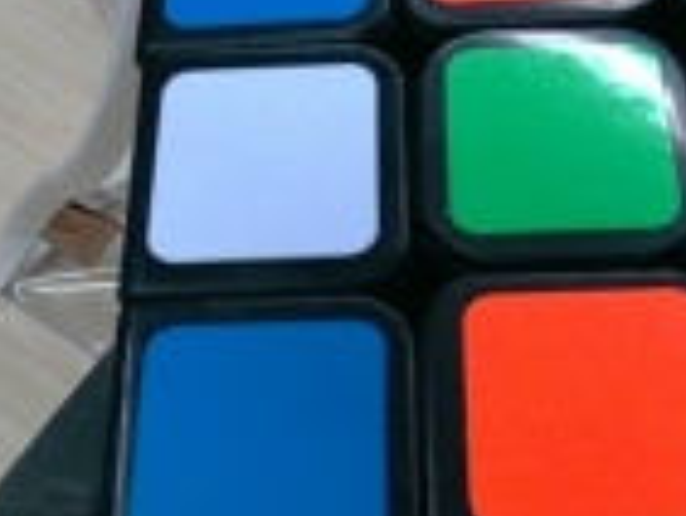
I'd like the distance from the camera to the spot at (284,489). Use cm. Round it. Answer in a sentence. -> Relative to the camera, the spot at (284,489) sits at a depth of 6 centimetres.
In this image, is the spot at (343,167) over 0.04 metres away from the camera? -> yep
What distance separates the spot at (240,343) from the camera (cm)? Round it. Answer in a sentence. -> Relative to the camera, the spot at (240,343) sits at a depth of 7 centimetres.
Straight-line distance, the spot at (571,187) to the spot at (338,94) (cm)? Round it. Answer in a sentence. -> The spot at (571,187) and the spot at (338,94) are 2 centimetres apart.
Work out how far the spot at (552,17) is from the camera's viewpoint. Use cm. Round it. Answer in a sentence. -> Measured from the camera, the spot at (552,17) is 8 centimetres away.
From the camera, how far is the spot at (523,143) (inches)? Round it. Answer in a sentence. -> Along the camera's viewing axis, the spot at (523,143) is 3 inches out.
